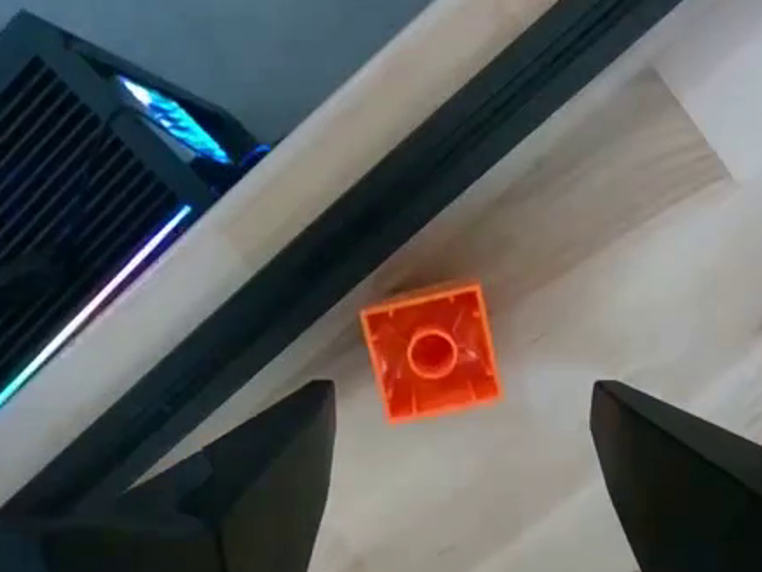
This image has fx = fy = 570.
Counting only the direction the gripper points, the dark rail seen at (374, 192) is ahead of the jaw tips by 2.0 inches.
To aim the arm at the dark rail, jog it 0.8 inches left and 1.3 inches up.
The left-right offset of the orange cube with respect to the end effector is 0.2 inches left.
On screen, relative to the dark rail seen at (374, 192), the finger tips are lower.
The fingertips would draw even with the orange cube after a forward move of 1.6 inches.
